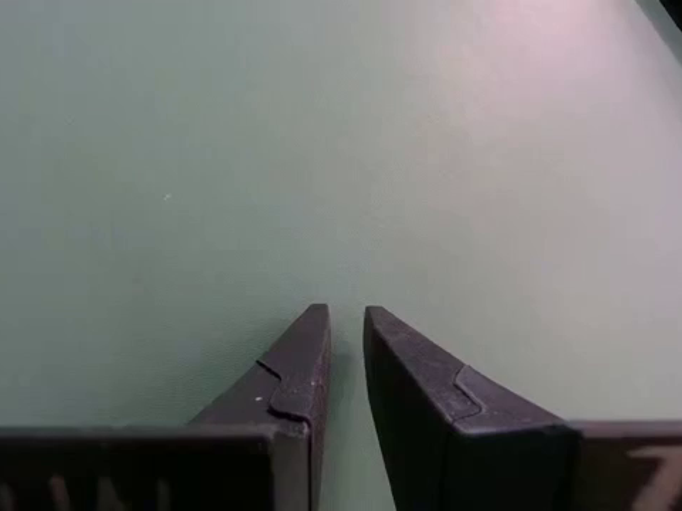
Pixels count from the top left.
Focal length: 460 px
distance pixel <529, 163> and pixel <20, 253>
Measure in inches. -> 6.0 inches
Which of these two is further from the camera: pixel <584, 207>, the bare green mat at <343, 325>? -> pixel <584, 207>
Looking at this photo, what's the depth of pixel <510, 57> (inches)? -> 7.2 inches
Between pixel <282, 324> and pixel <529, 163>, how much farther out is the latter (inches)? -> 2.3 inches
